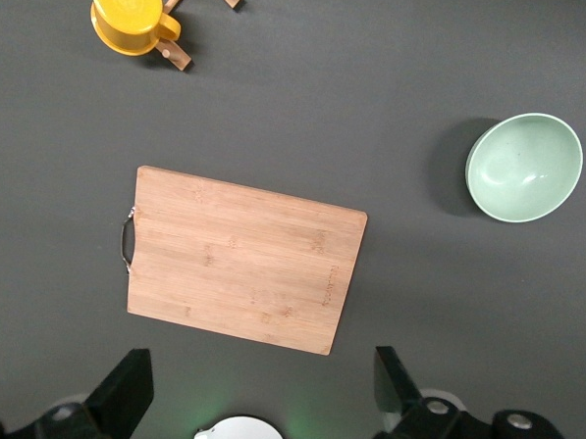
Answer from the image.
Q: What's the distance from my viewpoint to the surface at column 437, row 109 (mm)? Roughly is fine.
A: 503
Q: Determine whether the surface at column 517, row 325 is positioned at a distance of less than 1300 millimeters from the camera. Answer yes or no.
A: yes
Q: Estimate the true distance between the surface at column 517, row 325 and the surface at column 47, row 347. Measure in mm. Roughly is fine.
A: 768
Q: What distance is the surface at column 395, row 62 from the camera at (mm)? Roughly is fine.
A: 491
